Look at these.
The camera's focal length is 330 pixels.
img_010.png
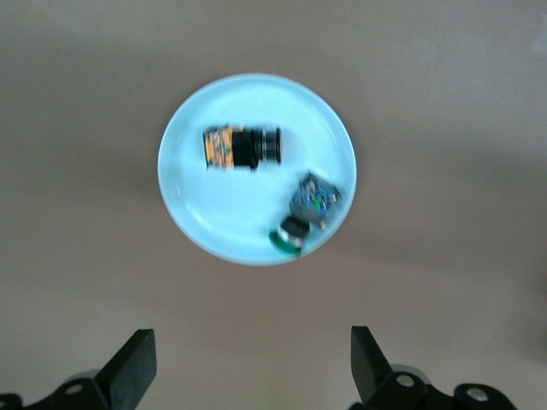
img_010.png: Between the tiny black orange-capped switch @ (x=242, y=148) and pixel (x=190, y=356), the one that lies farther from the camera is pixel (x=190, y=356).
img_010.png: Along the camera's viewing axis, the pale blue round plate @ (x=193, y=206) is 34 cm out.
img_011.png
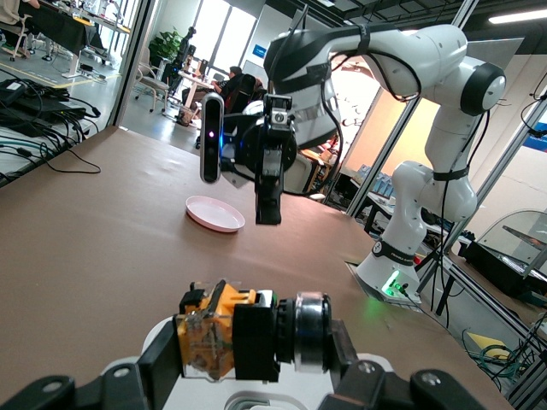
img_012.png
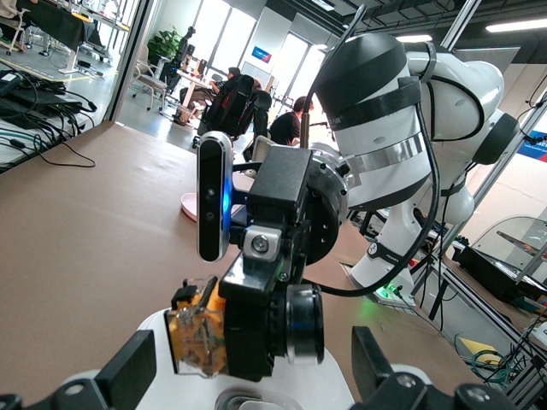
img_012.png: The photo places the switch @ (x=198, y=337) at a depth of 17 cm.
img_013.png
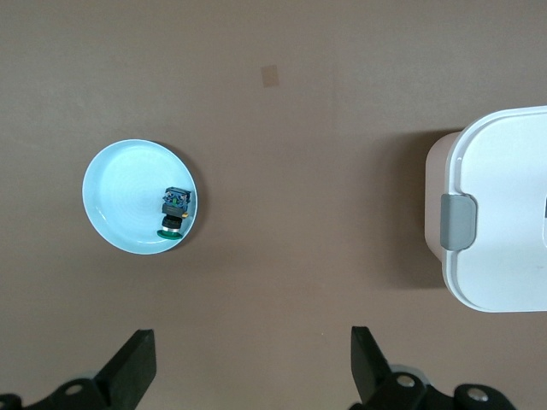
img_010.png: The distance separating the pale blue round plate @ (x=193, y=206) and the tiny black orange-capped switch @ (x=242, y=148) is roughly 9 cm.
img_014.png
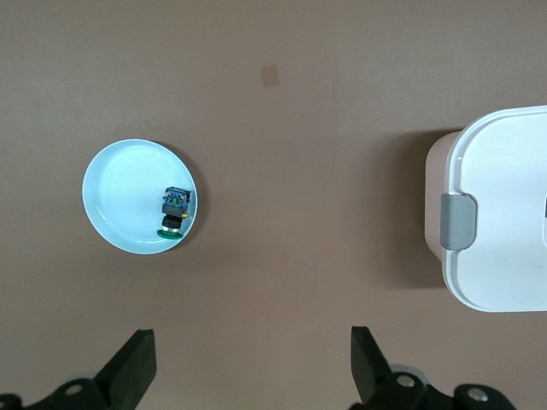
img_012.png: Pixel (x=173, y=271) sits 68 cm from the camera.
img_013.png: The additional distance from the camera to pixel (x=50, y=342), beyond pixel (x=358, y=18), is 13 cm.
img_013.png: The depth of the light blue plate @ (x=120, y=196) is 54 cm.
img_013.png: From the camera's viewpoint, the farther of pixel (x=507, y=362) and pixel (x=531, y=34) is pixel (x=507, y=362).
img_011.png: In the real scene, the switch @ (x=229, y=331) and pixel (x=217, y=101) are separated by 33 cm, point to point.
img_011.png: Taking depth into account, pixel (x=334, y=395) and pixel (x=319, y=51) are 49 cm apart.
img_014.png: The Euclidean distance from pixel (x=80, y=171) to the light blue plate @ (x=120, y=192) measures 7 cm.
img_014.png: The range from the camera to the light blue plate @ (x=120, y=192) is 54 cm.
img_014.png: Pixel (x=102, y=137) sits 52 cm from the camera.
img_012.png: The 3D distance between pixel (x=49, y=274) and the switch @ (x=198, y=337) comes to 47 cm.
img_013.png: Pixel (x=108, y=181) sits 54 cm from the camera.
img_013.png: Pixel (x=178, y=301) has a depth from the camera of 57 cm.
